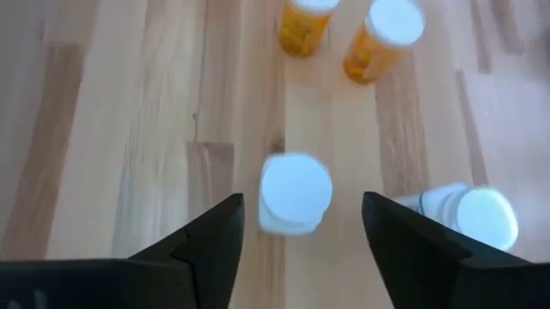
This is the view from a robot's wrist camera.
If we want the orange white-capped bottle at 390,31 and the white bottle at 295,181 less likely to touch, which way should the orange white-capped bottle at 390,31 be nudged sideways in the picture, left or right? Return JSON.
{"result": "right"}
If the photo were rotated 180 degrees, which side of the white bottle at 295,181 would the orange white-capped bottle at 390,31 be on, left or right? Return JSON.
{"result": "left"}
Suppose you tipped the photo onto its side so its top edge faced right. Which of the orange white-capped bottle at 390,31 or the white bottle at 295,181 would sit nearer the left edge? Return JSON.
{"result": "the white bottle"}
